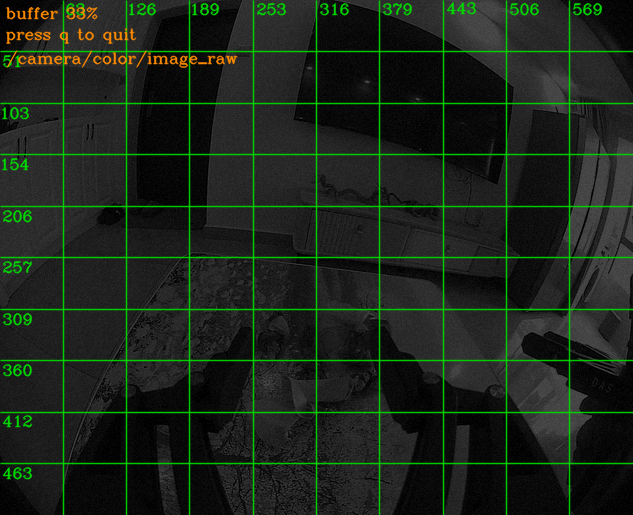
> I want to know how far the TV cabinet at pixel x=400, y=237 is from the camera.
134.5 centimeters from the camera.
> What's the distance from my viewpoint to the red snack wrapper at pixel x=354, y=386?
The camera is 25.0 centimeters from the red snack wrapper at pixel x=354, y=386.
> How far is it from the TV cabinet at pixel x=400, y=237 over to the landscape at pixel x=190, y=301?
About 123.4 centimeters apart.
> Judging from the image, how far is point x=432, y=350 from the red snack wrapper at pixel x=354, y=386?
18.1 centimeters or so.
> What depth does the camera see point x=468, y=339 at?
It's about 38.3 centimeters away.
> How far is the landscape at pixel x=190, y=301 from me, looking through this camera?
Looks like 35.7 centimeters.
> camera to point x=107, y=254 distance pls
The camera is 117.7 centimeters from point x=107, y=254.
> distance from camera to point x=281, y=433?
Somewhere near 19.0 centimeters.
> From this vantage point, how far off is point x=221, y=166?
Approximately 134.3 centimeters.
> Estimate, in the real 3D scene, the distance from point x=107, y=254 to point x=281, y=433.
Estimated: 166.7 centimeters.
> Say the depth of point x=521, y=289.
Approximately 148.0 centimeters.
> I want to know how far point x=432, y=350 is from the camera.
About 35.1 centimeters from the camera.
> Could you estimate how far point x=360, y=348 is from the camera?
28.8 centimeters, roughly.
